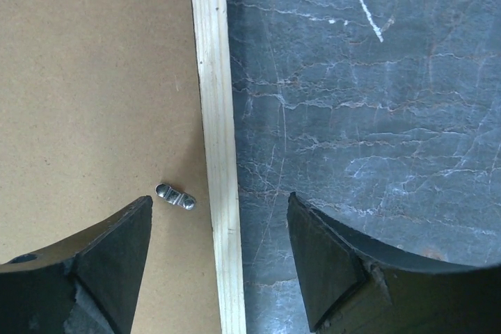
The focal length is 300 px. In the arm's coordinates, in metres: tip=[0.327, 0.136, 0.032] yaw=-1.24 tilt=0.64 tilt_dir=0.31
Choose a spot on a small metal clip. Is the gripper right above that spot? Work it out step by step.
Small metal clip: pixel (179, 198)
Going straight down, the gripper lands at: (219, 198)
Error right in the image ≈ -0.021 m
Error up in the image ≈ -0.002 m
Image right, in the arm's axes = (cos(yaw), sin(yaw)) = (cos(-1.24), sin(-1.24)) = (0.325, -0.946)
Image up, in the arm's axes = (-sin(yaw), cos(yaw)) = (0.946, 0.325)
Move = error right * image right + error up * image up = -0.021 * (0.325, -0.946) + (-0.002) * (0.946, 0.325) = (-0.009, 0.019) m
Goal = tip + move = (0.327, 0.136) + (-0.009, 0.019) = (0.318, 0.155) m
Distance to move = sqrt((-0.009)^2 + 0.019^2) = 0.021 m
Lined up (within 0.02 m)? 0.021 >= 0.02, so no
